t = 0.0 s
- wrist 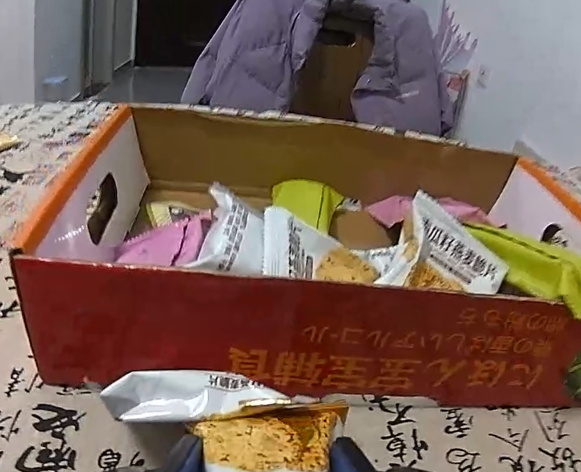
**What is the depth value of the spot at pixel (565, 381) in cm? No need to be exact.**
roughly 24 cm

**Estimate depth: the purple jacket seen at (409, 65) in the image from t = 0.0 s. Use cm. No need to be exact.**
roughly 116 cm

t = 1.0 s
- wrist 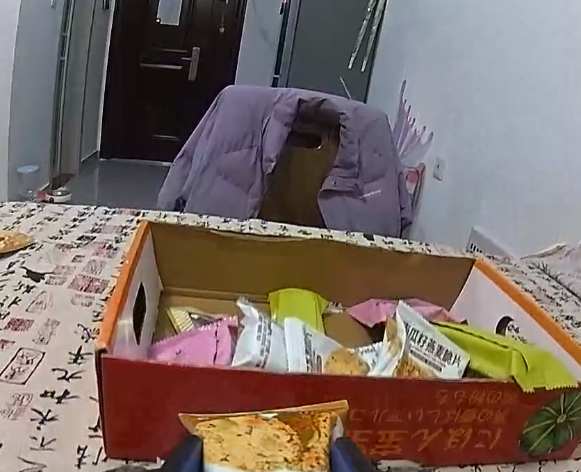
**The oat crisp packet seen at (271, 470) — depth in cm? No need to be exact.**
roughly 13 cm

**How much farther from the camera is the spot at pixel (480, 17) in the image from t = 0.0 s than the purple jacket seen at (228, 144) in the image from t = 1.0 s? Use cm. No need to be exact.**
64 cm

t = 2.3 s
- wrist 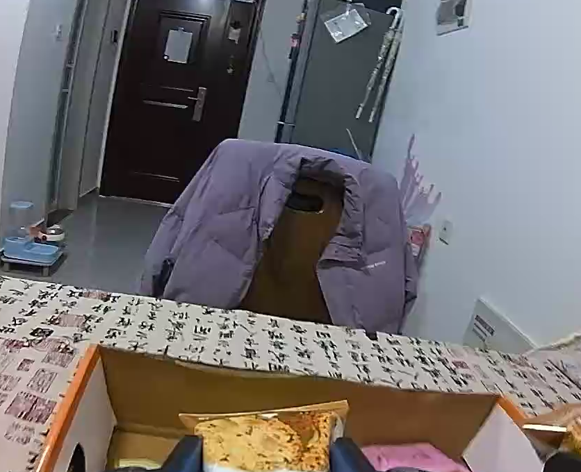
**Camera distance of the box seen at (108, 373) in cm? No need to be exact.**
roughly 34 cm

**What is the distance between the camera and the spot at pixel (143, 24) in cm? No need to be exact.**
roughly 436 cm

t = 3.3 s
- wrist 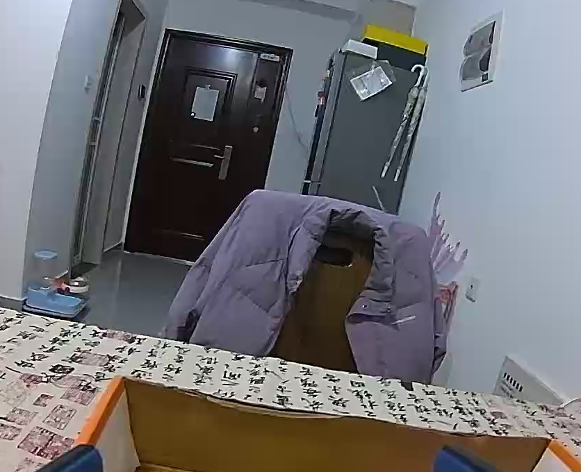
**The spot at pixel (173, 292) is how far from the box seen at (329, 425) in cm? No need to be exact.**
roughly 343 cm

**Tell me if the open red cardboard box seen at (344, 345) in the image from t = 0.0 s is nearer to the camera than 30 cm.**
yes

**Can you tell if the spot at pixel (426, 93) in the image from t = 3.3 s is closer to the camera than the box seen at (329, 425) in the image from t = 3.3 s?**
no

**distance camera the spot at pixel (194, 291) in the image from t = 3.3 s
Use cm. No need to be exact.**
roughly 116 cm

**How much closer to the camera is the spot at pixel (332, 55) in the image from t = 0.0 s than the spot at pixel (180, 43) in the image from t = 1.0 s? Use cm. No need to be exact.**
336 cm

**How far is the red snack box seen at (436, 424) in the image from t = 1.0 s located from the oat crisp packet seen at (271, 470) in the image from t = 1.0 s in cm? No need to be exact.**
roughly 18 cm

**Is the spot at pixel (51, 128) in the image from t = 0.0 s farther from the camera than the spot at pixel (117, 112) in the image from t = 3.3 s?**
no

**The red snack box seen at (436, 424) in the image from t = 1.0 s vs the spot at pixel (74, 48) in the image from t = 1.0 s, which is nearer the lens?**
the red snack box seen at (436, 424) in the image from t = 1.0 s

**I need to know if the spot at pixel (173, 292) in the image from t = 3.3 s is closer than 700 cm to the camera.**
yes

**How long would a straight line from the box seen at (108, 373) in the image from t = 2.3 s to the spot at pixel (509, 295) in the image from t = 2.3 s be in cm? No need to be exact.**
roughly 137 cm

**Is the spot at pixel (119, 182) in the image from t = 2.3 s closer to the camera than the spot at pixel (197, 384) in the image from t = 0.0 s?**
no

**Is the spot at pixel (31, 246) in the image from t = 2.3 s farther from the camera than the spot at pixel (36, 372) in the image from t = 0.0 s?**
yes

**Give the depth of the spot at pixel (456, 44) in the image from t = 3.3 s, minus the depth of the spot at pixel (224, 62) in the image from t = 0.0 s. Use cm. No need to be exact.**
142 cm

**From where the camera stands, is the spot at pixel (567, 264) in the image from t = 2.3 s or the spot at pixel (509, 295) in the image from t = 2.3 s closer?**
the spot at pixel (567, 264) in the image from t = 2.3 s

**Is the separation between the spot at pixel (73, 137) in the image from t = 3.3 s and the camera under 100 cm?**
no

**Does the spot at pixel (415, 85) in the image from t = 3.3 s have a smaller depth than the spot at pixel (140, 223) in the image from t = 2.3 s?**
yes

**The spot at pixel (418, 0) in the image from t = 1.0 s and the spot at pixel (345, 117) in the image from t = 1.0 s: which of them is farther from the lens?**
the spot at pixel (418, 0) in the image from t = 1.0 s

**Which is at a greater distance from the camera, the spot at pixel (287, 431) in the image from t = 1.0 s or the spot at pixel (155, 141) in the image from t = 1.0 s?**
the spot at pixel (155, 141) in the image from t = 1.0 s

